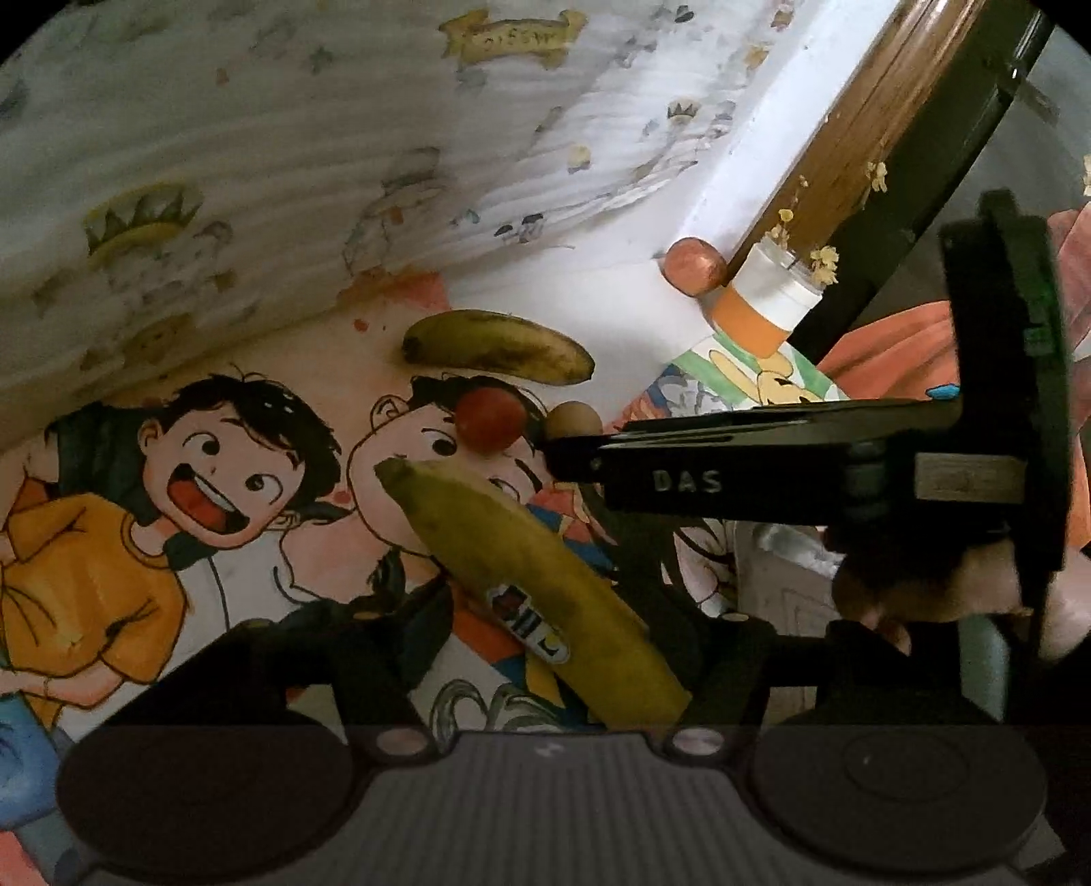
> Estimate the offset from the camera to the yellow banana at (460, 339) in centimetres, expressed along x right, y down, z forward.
[-4.3, -6.4, 23.6]
